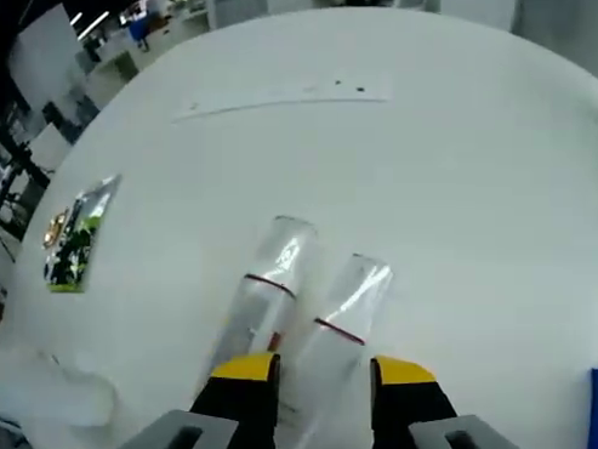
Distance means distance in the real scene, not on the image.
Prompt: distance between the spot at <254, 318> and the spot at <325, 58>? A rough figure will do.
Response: Estimated: 14 inches.

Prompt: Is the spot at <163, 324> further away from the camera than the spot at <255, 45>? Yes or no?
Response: no

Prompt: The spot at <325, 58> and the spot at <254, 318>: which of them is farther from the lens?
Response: That would be the spot at <325, 58>.

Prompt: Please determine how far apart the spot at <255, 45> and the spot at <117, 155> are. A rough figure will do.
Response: Estimated: 14 inches.

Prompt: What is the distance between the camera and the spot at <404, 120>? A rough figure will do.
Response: Roughly 9 inches.

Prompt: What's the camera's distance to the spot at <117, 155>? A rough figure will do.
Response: I'd say 12 inches.

